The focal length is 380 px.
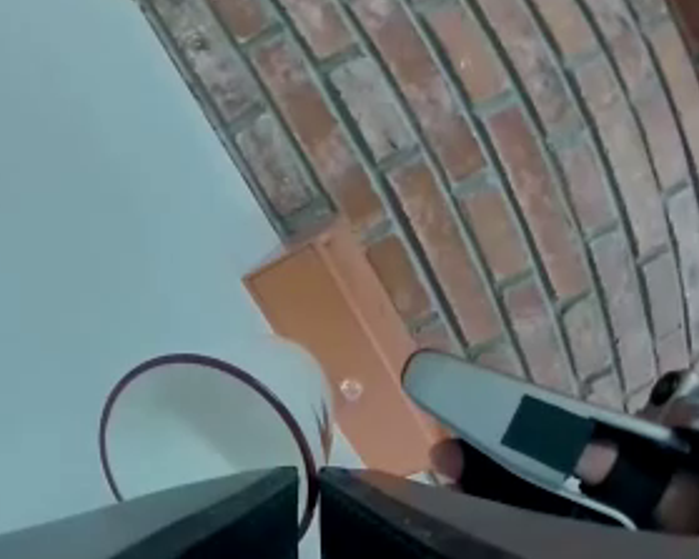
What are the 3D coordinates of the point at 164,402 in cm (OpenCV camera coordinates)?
(-6.1, 4.1, 11.3)

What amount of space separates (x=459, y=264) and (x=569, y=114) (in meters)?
0.198

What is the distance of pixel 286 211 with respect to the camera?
395 mm

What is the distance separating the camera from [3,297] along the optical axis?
0.335ft

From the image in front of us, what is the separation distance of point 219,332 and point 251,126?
0.243 metres

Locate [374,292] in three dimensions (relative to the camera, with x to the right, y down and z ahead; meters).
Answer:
(0.025, 0.012, 0.374)

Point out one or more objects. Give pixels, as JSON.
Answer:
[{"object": "cup", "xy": [181, 434]}]

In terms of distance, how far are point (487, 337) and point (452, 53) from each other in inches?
12.10

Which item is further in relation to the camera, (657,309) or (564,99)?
(657,309)

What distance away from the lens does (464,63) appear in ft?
1.132

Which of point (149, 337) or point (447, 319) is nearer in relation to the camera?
point (149, 337)

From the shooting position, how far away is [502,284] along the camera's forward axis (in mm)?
411

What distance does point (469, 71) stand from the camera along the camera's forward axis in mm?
347

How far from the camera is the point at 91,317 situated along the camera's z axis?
13.7 centimetres

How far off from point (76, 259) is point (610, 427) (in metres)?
0.214

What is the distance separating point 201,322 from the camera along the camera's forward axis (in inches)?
8.31

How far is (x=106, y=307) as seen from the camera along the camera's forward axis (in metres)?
0.148

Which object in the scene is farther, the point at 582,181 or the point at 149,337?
the point at 582,181
